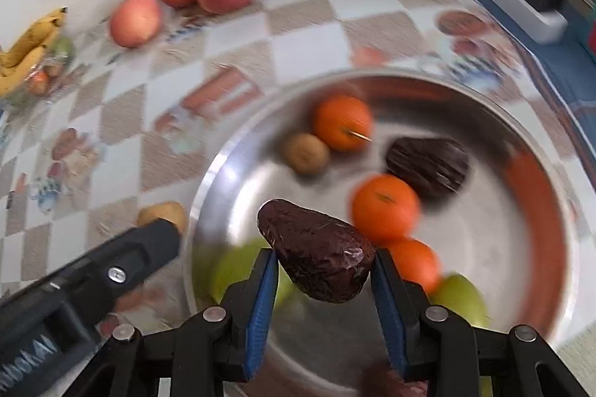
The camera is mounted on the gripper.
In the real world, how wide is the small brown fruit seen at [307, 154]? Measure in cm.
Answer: 2.9 cm
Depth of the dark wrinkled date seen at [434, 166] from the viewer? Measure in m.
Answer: 0.164 m
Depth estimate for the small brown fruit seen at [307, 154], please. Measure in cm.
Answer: 18.7 cm
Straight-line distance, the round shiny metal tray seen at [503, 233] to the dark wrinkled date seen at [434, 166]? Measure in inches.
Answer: 2.6 in
